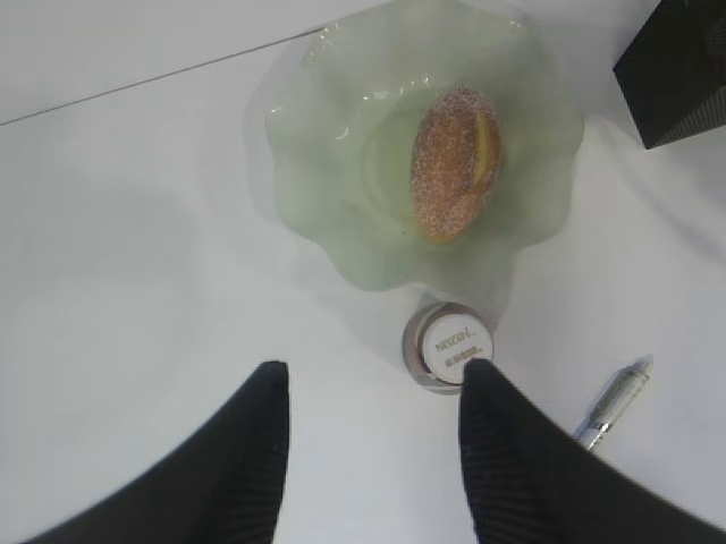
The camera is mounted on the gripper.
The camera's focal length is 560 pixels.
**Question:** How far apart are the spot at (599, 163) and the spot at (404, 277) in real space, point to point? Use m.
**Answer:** 0.181 metres

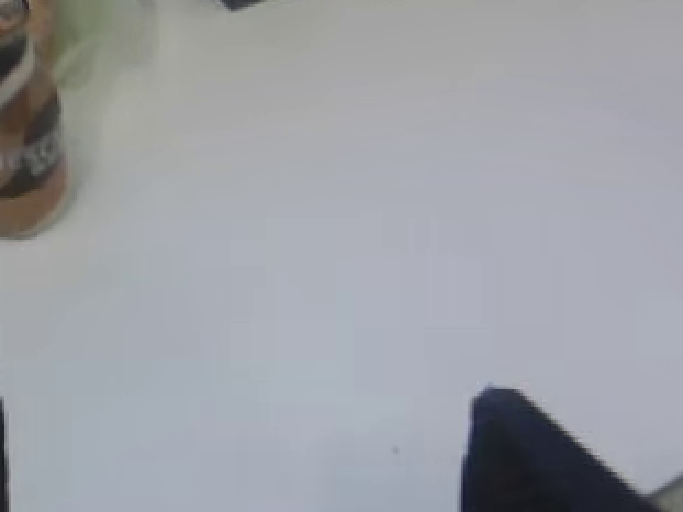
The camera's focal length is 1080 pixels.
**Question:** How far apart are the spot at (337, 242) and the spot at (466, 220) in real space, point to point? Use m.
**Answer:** 0.075 metres

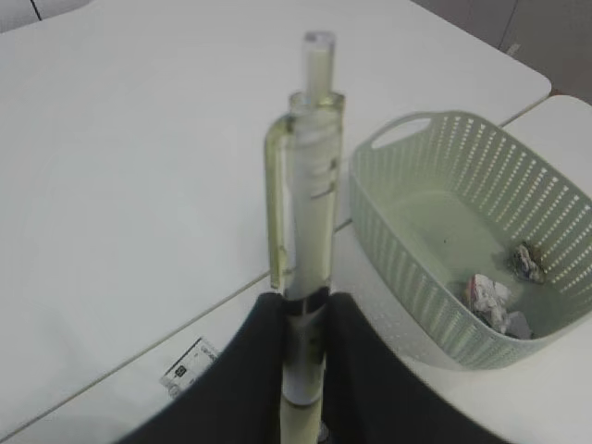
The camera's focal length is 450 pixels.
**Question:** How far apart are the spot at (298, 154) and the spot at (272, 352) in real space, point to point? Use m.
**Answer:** 0.040 metres

